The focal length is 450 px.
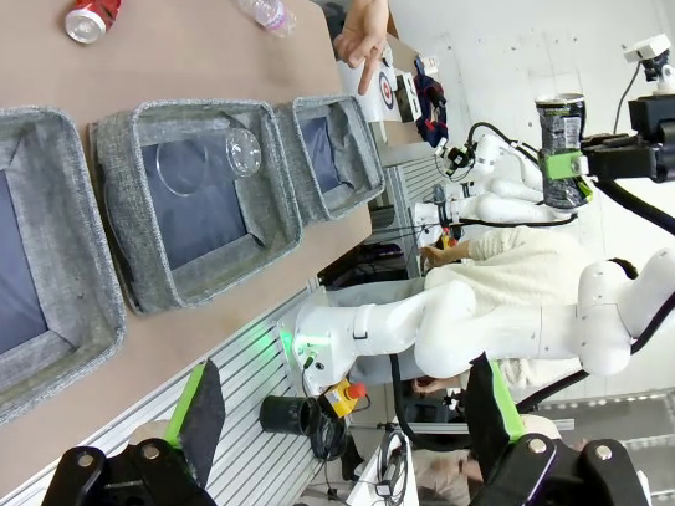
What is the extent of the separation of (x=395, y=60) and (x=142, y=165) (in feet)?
7.058

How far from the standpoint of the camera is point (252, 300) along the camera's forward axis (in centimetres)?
67.6

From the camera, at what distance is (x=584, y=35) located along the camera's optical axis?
271.9cm

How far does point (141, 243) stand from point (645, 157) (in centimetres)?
49.7

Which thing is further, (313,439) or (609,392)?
(609,392)

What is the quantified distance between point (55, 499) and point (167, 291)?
1.208ft

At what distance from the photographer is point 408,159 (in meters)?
2.134

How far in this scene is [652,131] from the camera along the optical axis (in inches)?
13.90

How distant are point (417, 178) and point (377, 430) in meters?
1.329

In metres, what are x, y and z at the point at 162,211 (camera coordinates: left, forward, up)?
(0.213, 0.520, 0.050)

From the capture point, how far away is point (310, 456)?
1.020 metres

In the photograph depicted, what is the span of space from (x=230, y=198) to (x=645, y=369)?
3.890 meters

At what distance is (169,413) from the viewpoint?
0.657 m

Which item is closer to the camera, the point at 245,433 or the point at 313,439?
the point at 245,433

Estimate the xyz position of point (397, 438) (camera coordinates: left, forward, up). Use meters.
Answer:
(-0.175, 1.219, -0.532)

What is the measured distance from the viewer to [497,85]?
10.310 ft

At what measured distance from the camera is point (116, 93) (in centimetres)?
47.1

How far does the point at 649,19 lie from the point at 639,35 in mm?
171

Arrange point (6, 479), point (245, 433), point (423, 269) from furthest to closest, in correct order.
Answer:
point (423, 269) → point (245, 433) → point (6, 479)

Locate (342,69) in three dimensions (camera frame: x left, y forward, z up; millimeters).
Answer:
(-26, 1844, 796)

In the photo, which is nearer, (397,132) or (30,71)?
(30,71)

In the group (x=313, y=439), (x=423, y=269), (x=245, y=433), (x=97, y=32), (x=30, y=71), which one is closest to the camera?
(x=30, y=71)

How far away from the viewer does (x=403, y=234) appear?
2020 millimetres
